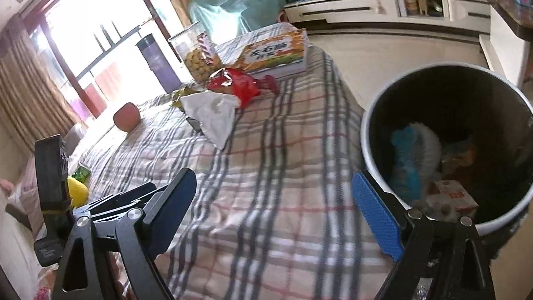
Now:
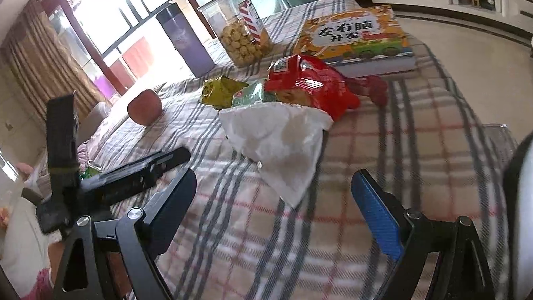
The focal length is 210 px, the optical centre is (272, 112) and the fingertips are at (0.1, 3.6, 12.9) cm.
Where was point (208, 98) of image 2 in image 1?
[176, 102]
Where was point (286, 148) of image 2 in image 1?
[212, 112]
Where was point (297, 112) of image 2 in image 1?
[219, 95]
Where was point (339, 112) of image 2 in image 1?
[248, 98]
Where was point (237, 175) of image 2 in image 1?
[192, 142]
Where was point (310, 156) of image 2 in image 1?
[227, 119]
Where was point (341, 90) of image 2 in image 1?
[249, 86]
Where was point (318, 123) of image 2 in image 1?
[231, 102]
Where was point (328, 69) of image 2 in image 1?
[245, 75]
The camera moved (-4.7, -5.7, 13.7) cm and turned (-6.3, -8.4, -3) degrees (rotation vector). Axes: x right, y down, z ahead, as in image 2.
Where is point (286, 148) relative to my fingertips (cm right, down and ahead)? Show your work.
Match in image 1: (212, 112)
Lens distortion: small
Without the rotation = (212, 112) rotated by (6.3, 8.4, 3) degrees = (245, 87)
Shift in y = 87 - 148 = -61 px
Pixels from centre = 87 - 112 = -25 px
Depth = (focal length · move down - pixels from centre · move ahead) / shift = (210 · (-5.7) - (-25) · 13.7) / (-61) = (-1197 - (-342.5)) / (-61) = -854.5 / (-61) = 14.0 cm
Right of the camera = (x - centre x) · depth / focal length = (286 - 272) · 14.0 / 210 = 0.9 cm
Down from the camera = (y - centre y) · depth / focal length = (148 - 112) · 14.0 / 210 = 2.4 cm
Offset = (right, down, depth) - fingertips = (0.9, 2.4, 14.0) - (0.1, 3.6, 12.9) = (0.8, -1.2, 1.1) cm
Between the fingers? maybe
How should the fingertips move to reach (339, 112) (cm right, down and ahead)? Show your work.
Match in image 1: (248, 98)
Lens distortion: small
Without the rotation = (248, 98) rotated by (6.3, 8.4, 3) degrees = (280, 74)
Shift in x = 280 - 339 = -59 px
Pixels from centre = 280 - 272 = 8 px
Depth = (focal length · move right - pixels from centre · move ahead) / shift = (210 · (-4.7) - 8 · 13.7) / (-59) = (-987 - 109.6) / (-59) = -1096.6 / (-59) = 18.6 cm
Right of the camera ≈ 6.2 cm
Down from the camera ≈ 0.0 cm
Offset = (right, down, depth) - fingertips = (6.2, 0.0, 18.6) - (0.1, 3.6, 12.9) = (6.1, -3.6, 5.7) cm
Between the fingers? no
